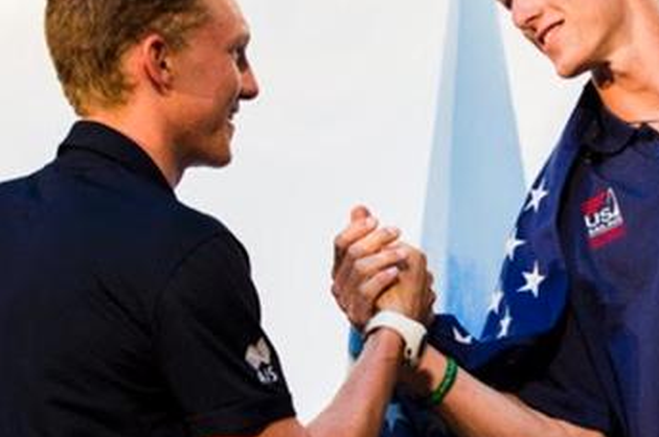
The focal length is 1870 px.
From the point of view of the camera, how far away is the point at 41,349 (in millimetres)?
1781

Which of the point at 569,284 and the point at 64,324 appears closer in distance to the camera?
the point at 64,324

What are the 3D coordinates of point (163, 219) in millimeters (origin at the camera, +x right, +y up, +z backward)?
(-158, -1, -1790)

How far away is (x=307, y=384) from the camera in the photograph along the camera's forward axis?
348cm

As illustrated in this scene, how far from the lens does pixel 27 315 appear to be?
1798 mm

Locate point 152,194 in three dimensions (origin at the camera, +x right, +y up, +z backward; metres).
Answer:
(-0.17, 0.02, -1.85)

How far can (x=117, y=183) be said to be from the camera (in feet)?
6.10

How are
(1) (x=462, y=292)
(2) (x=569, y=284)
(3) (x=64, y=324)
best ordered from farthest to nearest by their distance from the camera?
(1) (x=462, y=292), (2) (x=569, y=284), (3) (x=64, y=324)

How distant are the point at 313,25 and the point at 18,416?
6.35 ft

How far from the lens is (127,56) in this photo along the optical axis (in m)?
1.95

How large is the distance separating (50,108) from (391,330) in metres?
1.99

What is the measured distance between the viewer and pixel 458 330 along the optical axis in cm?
233

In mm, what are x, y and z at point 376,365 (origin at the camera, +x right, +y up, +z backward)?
(50, -157, -2005)

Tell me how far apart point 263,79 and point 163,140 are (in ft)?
5.57

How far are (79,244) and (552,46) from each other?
86 centimetres

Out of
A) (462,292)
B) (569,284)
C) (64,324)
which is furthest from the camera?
(462,292)

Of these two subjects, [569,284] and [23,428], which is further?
[569,284]

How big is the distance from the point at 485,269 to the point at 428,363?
3.76 ft

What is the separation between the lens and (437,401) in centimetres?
220

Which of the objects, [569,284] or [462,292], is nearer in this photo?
[569,284]

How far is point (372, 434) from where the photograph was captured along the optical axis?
1.86 m

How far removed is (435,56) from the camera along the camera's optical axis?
3.44 m

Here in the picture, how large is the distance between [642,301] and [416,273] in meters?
0.29
